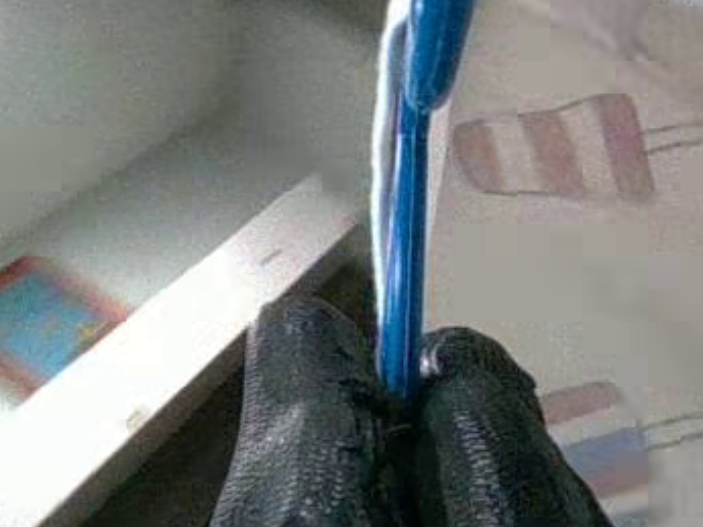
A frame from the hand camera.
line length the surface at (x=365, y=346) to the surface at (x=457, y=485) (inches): 1
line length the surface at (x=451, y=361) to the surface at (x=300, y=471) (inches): 1
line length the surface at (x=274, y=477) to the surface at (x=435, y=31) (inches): 2
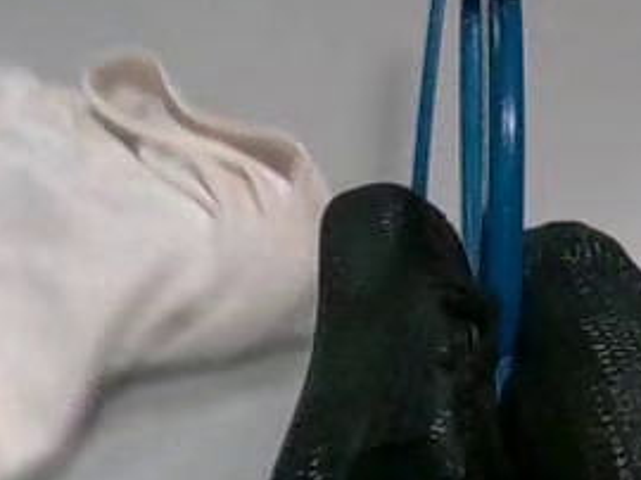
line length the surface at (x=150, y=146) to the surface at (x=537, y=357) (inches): 9
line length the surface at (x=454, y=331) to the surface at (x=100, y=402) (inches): 7
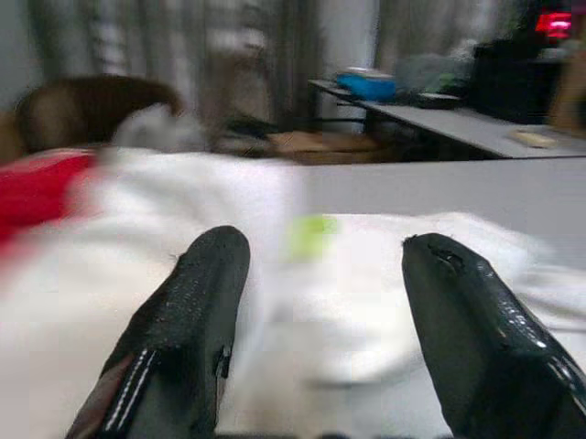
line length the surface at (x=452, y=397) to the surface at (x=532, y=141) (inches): 40
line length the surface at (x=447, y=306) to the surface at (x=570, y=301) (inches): 13
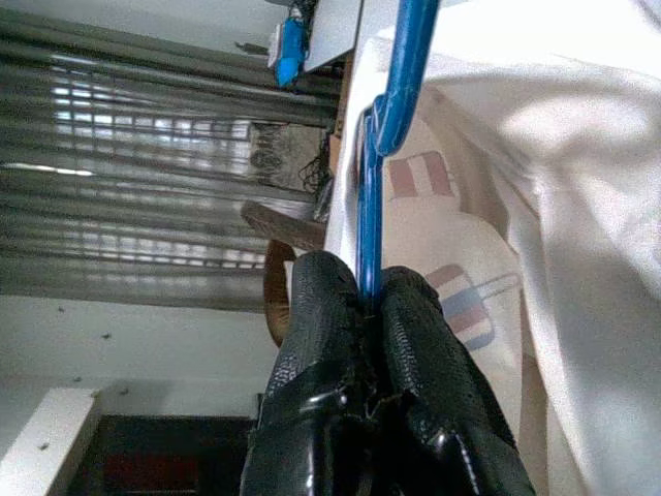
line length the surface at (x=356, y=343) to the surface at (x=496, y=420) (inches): 1
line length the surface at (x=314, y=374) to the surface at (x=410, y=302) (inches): 1
